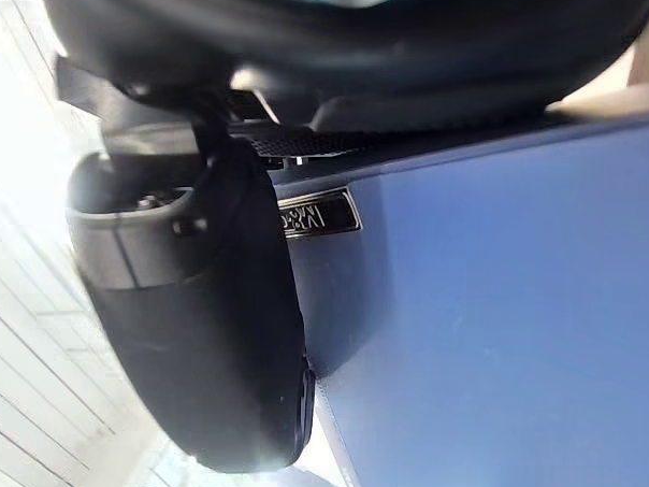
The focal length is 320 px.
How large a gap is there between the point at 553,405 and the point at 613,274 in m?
0.033

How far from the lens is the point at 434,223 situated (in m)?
0.062

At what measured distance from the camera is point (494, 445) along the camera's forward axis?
0.260 feet

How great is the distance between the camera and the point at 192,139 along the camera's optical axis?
4.6 cm

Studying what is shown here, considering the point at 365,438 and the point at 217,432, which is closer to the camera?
the point at 217,432

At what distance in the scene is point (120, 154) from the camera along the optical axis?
1.86 inches

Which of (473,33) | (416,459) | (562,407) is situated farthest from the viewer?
(416,459)

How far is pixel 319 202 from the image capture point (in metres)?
0.072

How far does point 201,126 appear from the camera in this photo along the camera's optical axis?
0.152 feet

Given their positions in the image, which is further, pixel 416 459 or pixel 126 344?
pixel 416 459

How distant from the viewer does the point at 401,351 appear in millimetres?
78

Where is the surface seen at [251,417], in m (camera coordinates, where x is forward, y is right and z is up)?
(0.065, -0.014, -0.035)

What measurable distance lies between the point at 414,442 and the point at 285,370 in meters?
0.053

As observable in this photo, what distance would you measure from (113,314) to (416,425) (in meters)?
0.079

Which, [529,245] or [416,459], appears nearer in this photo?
[529,245]

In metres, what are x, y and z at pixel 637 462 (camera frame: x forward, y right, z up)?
(0.063, 0.066, -0.046)

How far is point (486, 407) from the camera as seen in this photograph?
7.3cm

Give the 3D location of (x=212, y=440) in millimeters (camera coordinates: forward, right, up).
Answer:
(67, -23, -40)

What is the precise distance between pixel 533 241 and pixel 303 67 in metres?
0.046

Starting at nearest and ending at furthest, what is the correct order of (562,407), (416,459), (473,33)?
(473,33), (562,407), (416,459)

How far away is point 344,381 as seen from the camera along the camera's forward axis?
93 millimetres

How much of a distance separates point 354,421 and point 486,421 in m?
0.041
